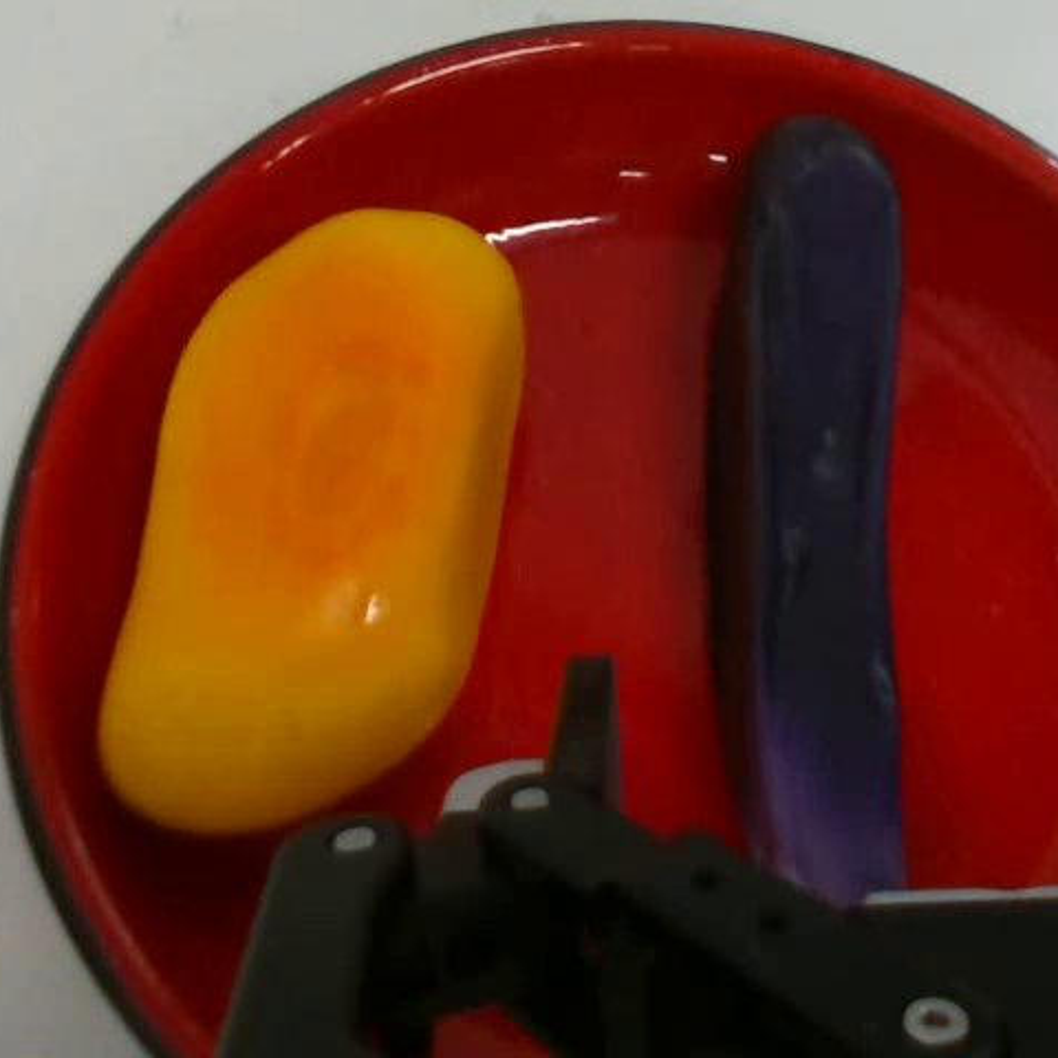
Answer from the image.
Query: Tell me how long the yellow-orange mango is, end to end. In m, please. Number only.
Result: 0.120
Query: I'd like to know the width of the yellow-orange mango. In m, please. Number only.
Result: 0.061
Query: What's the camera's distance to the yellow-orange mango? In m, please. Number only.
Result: 0.220
